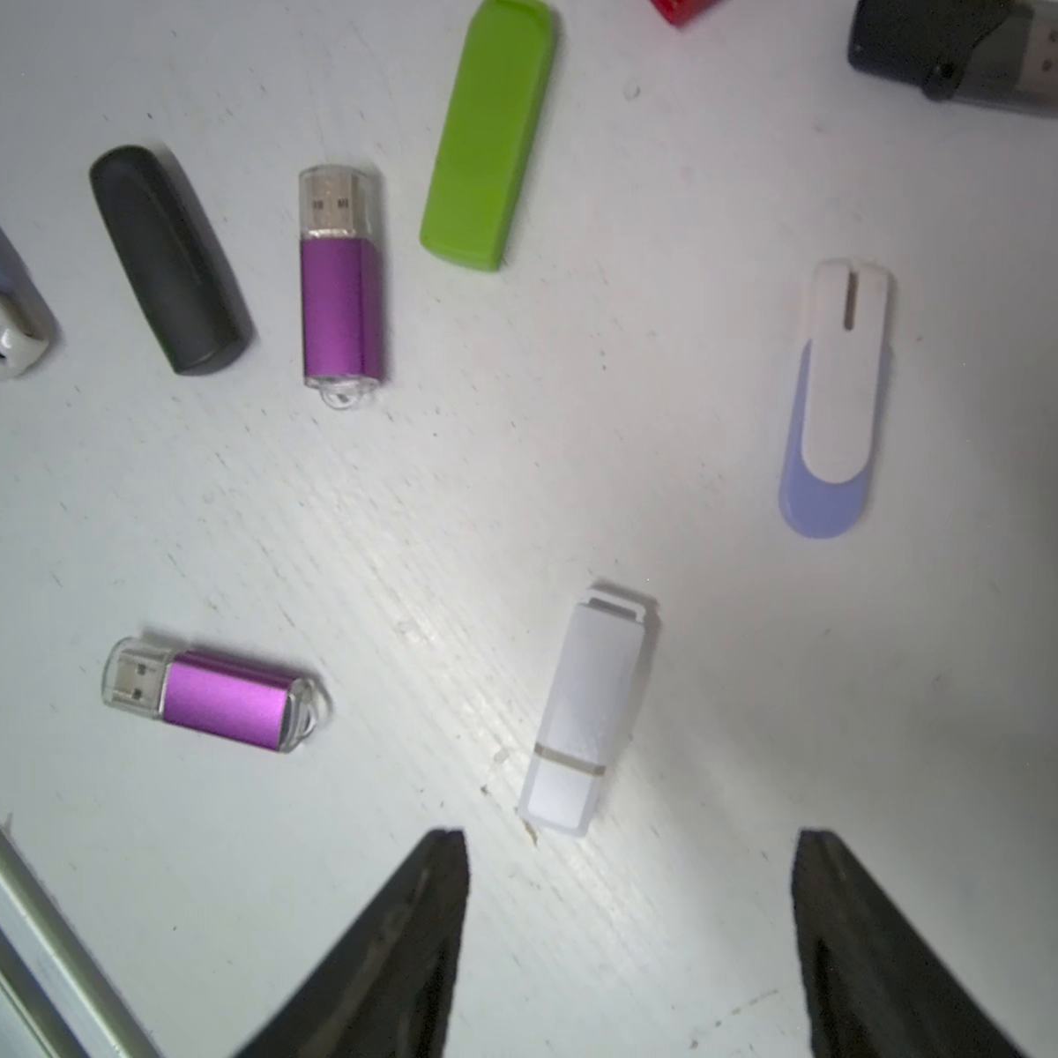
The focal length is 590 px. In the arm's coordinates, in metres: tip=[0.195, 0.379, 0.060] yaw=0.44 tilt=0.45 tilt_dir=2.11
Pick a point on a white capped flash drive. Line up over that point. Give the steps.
White capped flash drive: at (589, 709)
Spot straight below the gripper: (627, 742)
Error right in the image ≈ -0.010 m
Error up in the image ≈ 0.008 m
Image right, in the arm's axes = (cos(yaw), sin(yaw)) = (cos(0.44), sin(0.44)) = (0.905, 0.426)
Image up, in the arm's axes = (-sin(yaw), cos(yaw)) = (-0.426, 0.905)
Move = error right · image right + error up · image up = -0.010 · (0.905, 0.426) + 0.008 · (-0.426, 0.905) = (-0.012, 0.003) m
New position = tip + move = (0.195, 0.379) + (-0.012, 0.003) = (0.183, 0.382) m
Length of the move = √((-0.012)² + 0.003²) = 0.012 m
Lined up to begin with (within 0.02 m)? 0.012 < 0.02, so yes
